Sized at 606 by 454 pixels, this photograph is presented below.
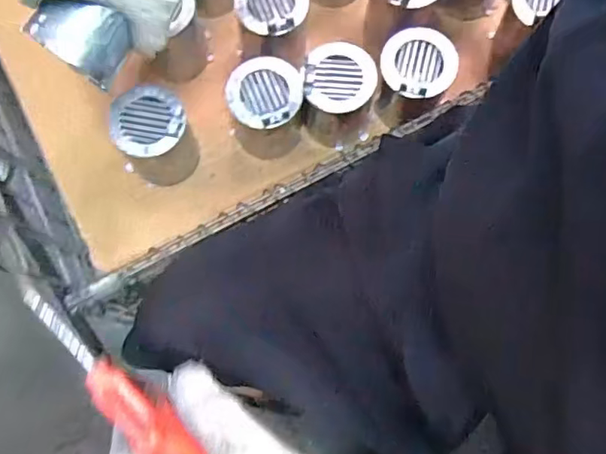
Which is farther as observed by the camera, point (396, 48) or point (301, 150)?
point (301, 150)

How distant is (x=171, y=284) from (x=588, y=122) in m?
0.466

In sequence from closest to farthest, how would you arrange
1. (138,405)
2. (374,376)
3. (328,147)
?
(138,405)
(374,376)
(328,147)

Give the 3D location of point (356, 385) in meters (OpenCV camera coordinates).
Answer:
(0.048, 0.142, 0.501)

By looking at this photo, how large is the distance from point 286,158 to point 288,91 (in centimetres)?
12.0

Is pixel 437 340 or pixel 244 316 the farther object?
pixel 244 316

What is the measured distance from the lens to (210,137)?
2.432 ft

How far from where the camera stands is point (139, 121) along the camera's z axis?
0.639m

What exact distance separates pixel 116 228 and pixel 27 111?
8.35 inches

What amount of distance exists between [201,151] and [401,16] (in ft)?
1.051

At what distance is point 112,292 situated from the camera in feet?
2.002

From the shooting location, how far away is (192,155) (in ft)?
2.389

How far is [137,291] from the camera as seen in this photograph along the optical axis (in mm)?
616

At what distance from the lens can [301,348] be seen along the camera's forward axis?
1.746ft

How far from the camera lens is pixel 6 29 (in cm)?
78.6

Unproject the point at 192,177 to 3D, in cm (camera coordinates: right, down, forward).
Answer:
(-14.6, -6.6, 73.5)

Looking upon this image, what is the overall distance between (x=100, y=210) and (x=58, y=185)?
64mm

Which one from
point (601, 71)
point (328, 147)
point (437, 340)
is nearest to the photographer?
point (601, 71)

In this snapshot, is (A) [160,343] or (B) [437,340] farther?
(A) [160,343]

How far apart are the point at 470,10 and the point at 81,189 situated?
594 millimetres

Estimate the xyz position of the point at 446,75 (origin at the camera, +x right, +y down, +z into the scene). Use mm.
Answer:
(167, -177, 650)

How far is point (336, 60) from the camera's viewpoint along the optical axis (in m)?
0.662

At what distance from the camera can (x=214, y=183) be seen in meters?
0.737
